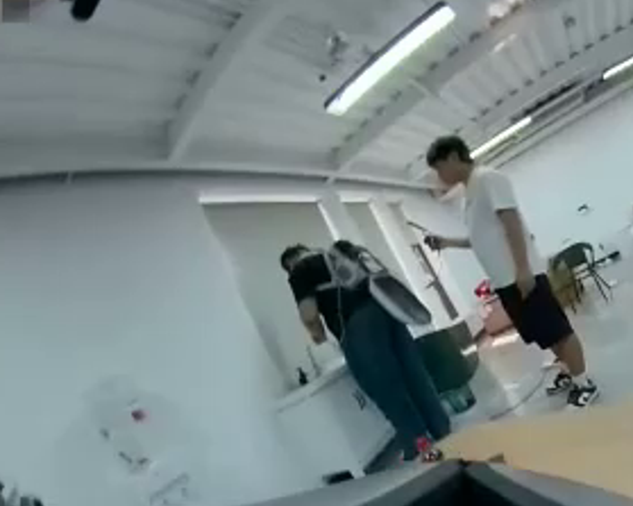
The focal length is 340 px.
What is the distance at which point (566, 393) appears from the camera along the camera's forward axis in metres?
1.525

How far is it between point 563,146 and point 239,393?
5141 mm

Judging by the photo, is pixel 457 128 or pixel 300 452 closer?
pixel 300 452

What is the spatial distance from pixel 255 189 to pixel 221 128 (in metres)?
0.731

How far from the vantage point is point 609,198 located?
12.071 ft

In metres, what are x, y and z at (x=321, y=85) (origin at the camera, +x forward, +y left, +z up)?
(3.028, 0.034, 1.454)

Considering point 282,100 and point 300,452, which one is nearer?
point 300,452

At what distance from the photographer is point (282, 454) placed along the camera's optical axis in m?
2.296

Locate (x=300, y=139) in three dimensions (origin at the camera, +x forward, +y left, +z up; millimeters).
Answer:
(3723, 201, 1167)

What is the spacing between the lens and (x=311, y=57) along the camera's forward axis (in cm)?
266.6

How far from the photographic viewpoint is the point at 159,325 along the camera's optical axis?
235.7cm

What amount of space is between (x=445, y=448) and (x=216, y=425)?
170.0cm

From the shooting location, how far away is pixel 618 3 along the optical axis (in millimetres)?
2534

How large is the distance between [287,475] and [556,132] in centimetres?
540.5

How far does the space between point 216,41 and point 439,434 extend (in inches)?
115.49

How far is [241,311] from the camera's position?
9.200 feet

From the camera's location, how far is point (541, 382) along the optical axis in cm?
191.0

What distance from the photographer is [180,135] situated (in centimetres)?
264.1

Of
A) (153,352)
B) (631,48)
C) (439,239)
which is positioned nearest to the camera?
(439,239)

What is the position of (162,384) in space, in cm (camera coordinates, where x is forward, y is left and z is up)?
(215.1, 99.1, -76.0)

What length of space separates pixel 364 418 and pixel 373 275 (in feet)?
3.253

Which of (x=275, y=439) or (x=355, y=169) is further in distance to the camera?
(x=355, y=169)

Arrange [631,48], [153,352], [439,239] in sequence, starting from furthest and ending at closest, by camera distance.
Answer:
1. [631,48]
2. [153,352]
3. [439,239]
